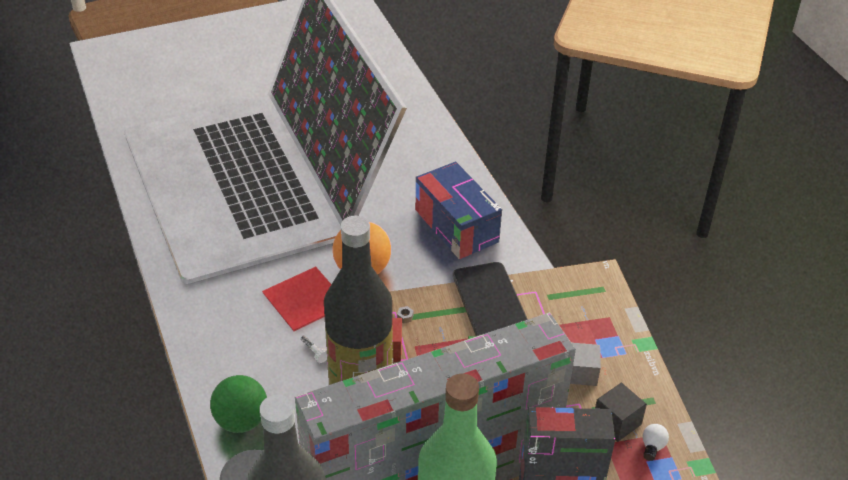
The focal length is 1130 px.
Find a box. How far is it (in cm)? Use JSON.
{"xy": [458, 209], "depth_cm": 154.6}
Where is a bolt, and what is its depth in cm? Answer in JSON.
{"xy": [315, 349], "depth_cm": 142.9}
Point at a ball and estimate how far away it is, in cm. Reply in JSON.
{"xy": [237, 403], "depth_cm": 130.6}
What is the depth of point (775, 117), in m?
3.025
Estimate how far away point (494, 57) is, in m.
3.201
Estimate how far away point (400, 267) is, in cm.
155.5
